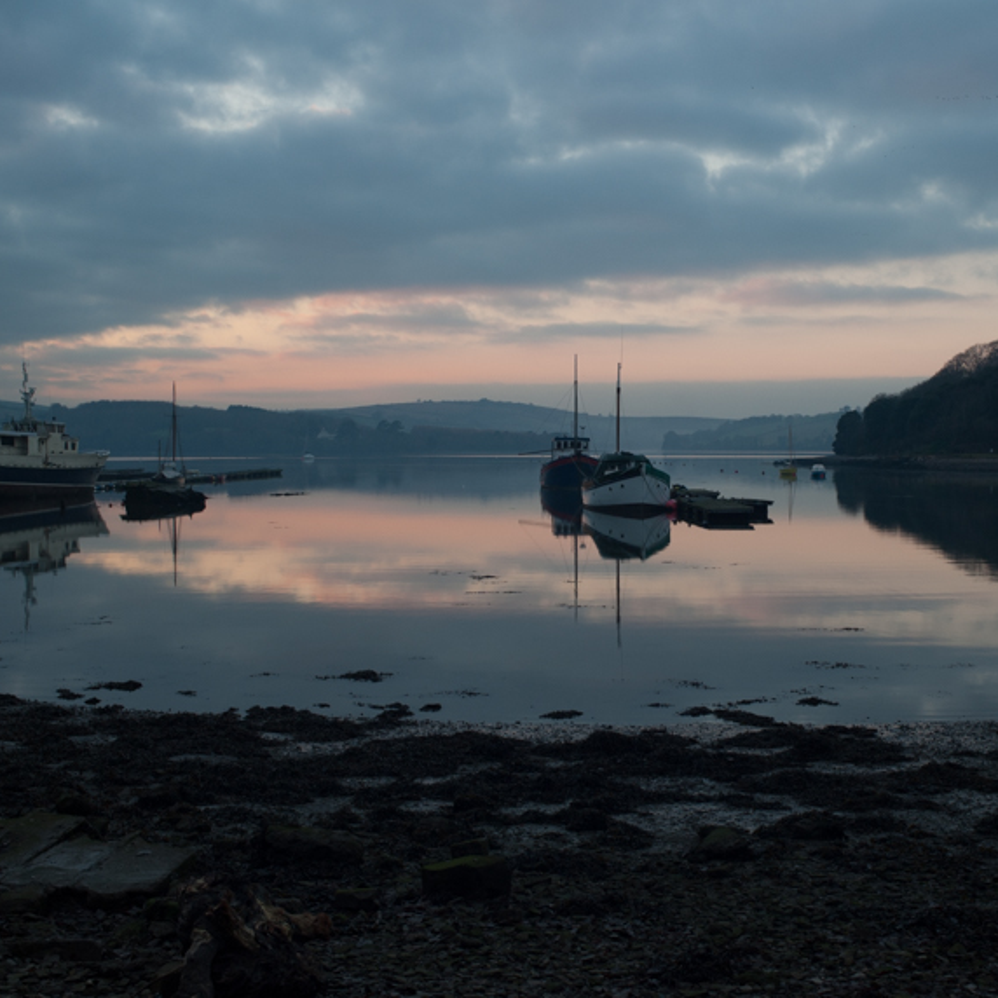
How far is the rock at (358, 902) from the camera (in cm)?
590.2
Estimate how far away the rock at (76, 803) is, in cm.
738.3
